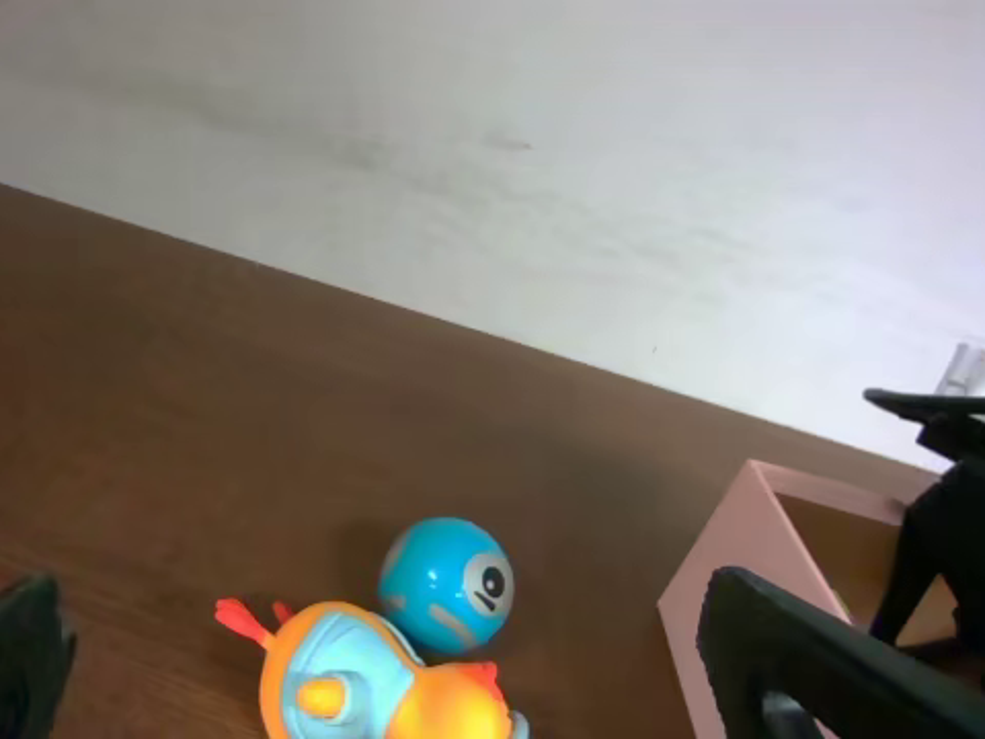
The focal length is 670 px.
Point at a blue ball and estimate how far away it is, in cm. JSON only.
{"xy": [446, 573], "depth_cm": 27.2}
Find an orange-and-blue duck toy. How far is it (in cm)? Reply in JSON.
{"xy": [351, 686], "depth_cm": 22.0}
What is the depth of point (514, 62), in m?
0.534
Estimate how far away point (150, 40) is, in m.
0.591
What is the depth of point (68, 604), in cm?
27.8
